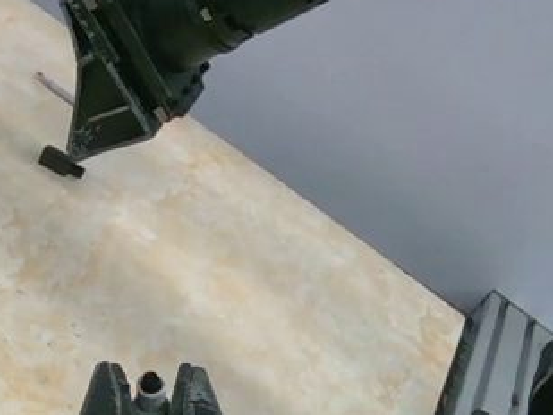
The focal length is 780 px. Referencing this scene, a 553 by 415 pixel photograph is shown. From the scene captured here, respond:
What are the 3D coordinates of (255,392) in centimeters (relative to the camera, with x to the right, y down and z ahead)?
(-1.4, 11.6, 48.0)

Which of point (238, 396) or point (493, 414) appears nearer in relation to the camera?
point (238, 396)

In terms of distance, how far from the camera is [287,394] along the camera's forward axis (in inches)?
19.61

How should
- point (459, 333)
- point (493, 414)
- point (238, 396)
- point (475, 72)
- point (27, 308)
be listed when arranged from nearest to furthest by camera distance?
point (27, 308)
point (238, 396)
point (493, 414)
point (459, 333)
point (475, 72)

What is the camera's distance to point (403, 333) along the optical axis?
63.6 cm

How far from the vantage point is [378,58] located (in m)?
0.755

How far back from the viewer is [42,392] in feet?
1.272

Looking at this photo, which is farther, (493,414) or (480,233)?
(480,233)

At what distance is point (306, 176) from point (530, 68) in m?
0.225

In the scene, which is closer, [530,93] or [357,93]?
[530,93]

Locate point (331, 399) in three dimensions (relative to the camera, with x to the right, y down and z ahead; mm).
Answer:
(36, 129, 519)

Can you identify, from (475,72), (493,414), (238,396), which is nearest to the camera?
(238,396)

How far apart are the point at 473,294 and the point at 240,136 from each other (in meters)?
0.281

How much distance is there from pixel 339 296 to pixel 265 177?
14.8 cm

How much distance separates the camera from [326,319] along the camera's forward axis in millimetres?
594

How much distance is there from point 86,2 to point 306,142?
37.8cm

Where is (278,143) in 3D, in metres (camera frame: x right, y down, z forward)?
(-0.001, -0.063, 0.810)

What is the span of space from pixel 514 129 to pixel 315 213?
18.9 centimetres

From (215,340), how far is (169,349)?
1.58 inches

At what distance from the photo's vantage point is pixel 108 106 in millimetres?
499

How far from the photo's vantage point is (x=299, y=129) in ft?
2.619

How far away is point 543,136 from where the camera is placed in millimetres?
729

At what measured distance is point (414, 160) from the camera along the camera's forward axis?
0.772 meters
